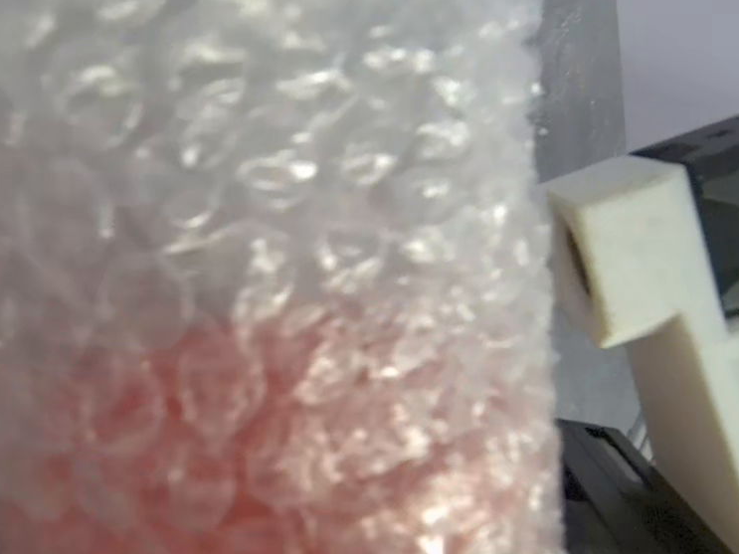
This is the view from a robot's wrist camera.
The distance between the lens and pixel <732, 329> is 14.4 cm.
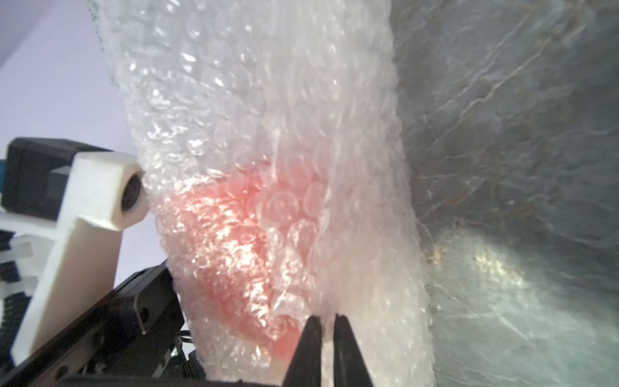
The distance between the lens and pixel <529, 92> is 7.6 cm.
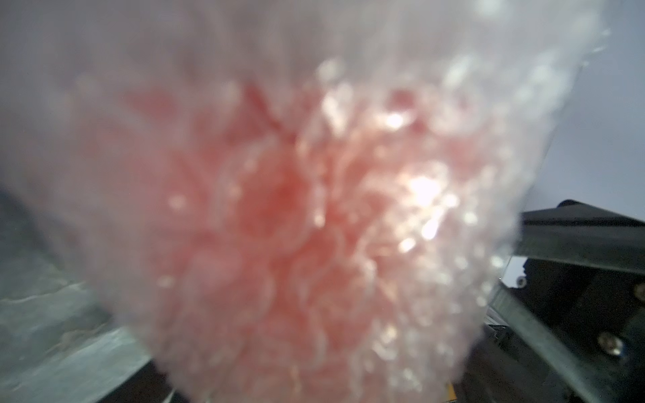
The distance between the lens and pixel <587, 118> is 35.6 cm.
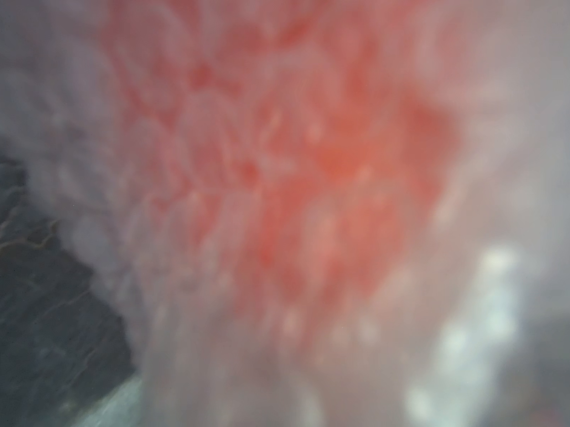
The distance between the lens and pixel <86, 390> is 8.3 cm.
